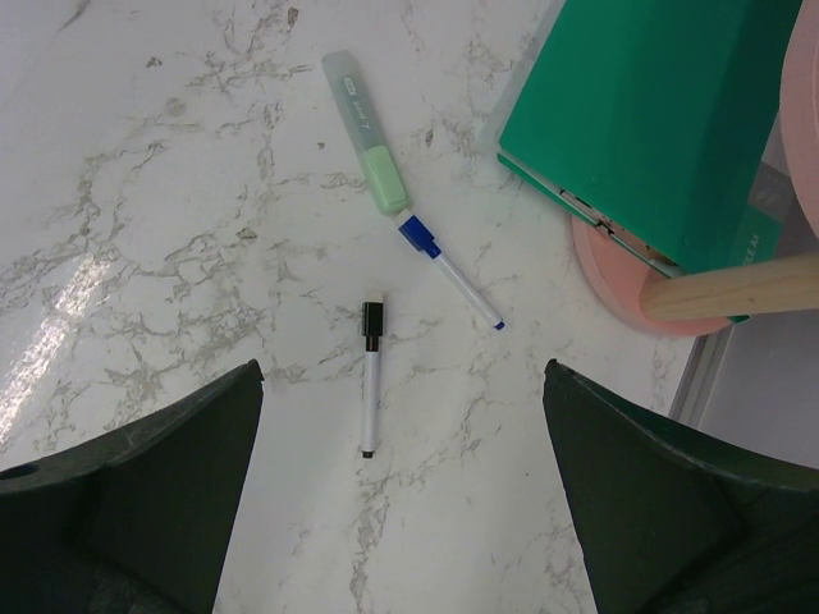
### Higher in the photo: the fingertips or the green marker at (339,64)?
The green marker at (339,64) is higher in the photo.

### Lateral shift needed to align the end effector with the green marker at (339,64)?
About 4.4 centimetres left, I think.

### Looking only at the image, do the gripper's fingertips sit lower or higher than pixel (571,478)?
The gripper's fingertips are higher in the image.

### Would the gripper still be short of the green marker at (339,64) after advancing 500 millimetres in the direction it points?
Nope

